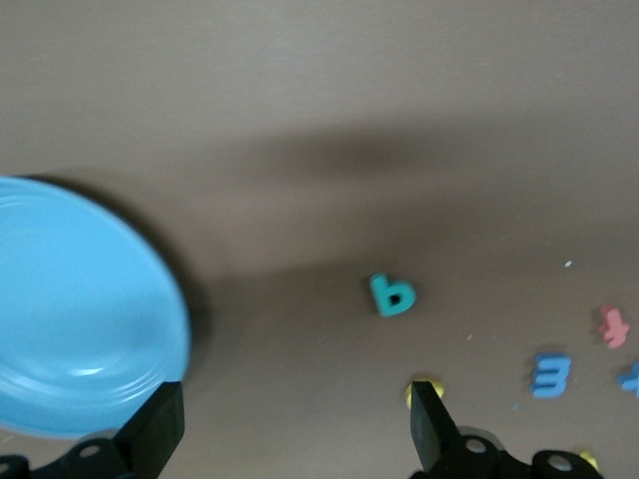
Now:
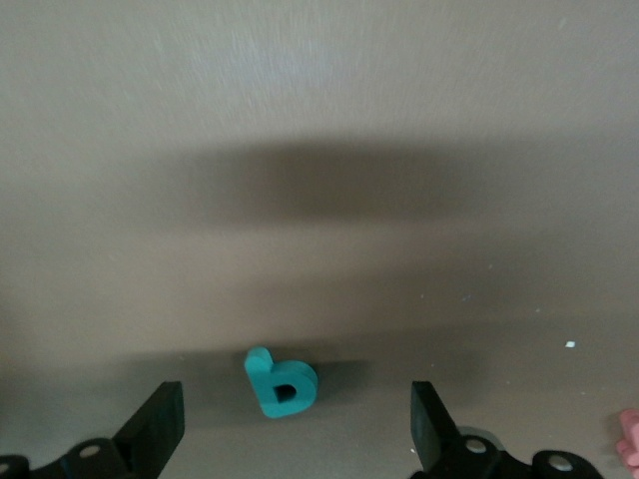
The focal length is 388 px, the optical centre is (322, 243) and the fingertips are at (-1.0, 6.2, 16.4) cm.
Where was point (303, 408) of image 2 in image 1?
[406, 309]
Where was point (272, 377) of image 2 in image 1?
[386, 291]
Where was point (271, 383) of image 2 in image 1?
[386, 295]
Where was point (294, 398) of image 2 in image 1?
[400, 303]
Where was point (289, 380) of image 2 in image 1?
[397, 292]
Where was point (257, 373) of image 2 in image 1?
[377, 290]
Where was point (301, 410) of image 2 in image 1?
[404, 310]
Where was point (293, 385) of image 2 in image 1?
[399, 295]
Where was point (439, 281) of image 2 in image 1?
[488, 225]
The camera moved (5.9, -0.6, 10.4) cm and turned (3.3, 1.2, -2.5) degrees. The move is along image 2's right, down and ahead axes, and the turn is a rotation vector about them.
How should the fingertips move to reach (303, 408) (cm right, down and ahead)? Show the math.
In image 1: (406, 309)
Lens distortion: small
Corrected for the turn = (406, 309) rotated by (-3.3, -1.2, 2.5) degrees = (395, 335)
Disparity in x = 395 - 303 = 92 px
Pixels from centre = 395 - 322 = 73 px
Depth = (focal length · move right - pixels from centre · move ahead) / disparity = (388 · 5.9 - 73 · 10.4) / 92 = (2289.2 - 759.2) / 92 = 1530 / 92 = 16.6 cm
Right of the camera = (x - centre x) · depth / focal length = (303 - 322) · 16.6 / 388 = -0.8 cm
Down from the camera = (y - centre y) · depth / focal length = (408 - 243) · 16.6 / 388 = 7.1 cm
Offset = (right, down, depth) - fingertips = (-0.8, 7.1, 16.6) - (-1.0, 6.2, 16.4) = (0.2, 0.9, 0.2) cm
Between the fingers? yes
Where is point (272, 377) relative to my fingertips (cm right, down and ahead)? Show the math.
In image 1: (386, 291)
Lens distortion: small
Corrected for the turn = (386, 291) rotated by (-3.3, -1.2, 2.5) degrees = (376, 316)
Disparity in x = 376 - 272 = 104 px
Pixels from centre = 376 - 322 = 54 px
Depth = (focal length · move right - pixels from centre · move ahead) / disparity = (388 · 5.9 - 54 · 10.4) / 104 = (2289.2 - 561.6) / 104 = 1727.6 / 104 = 16.6 cm
Right of the camera = (x - centre x) · depth / focal length = (272 - 322) · 16.6 / 388 = -2.1 cm
Down from the camera = (y - centre y) · depth / focal length = (377 - 243) · 16.6 / 388 = 5.7 cm
Offset = (right, down, depth) - fingertips = (-2.1, 5.7, 16.6) - (-1.0, 6.2, 16.4) = (-1.1, -0.5, 0.2) cm
Between the fingers? yes
